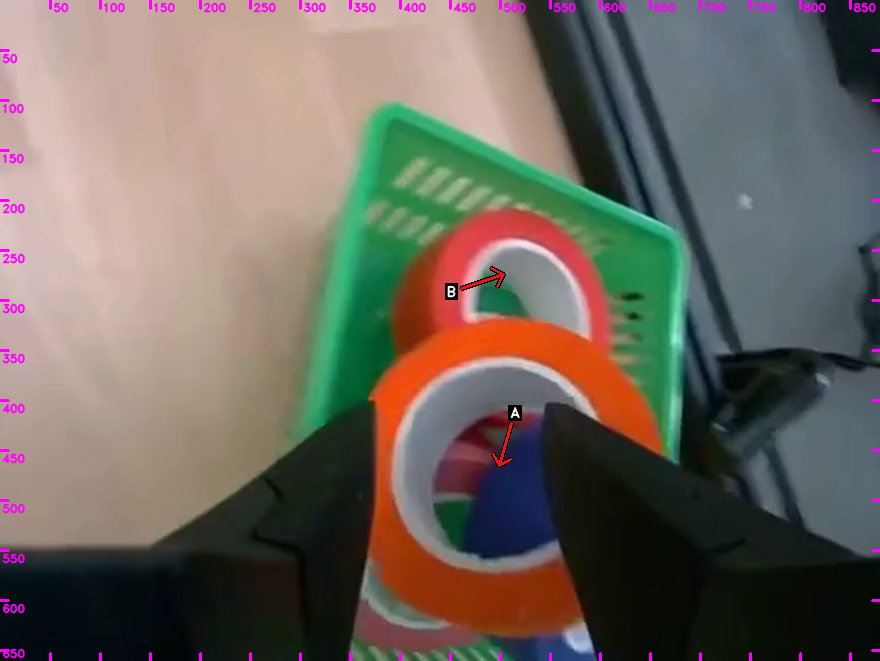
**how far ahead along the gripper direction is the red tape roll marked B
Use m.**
about 0.068 metres

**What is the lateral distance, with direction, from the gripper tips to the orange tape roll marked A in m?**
right: 0.009 metres

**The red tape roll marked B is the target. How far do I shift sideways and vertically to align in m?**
right: 0.015 metres / up: 0.012 metres

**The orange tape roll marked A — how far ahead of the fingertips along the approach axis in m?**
about 0.018 metres

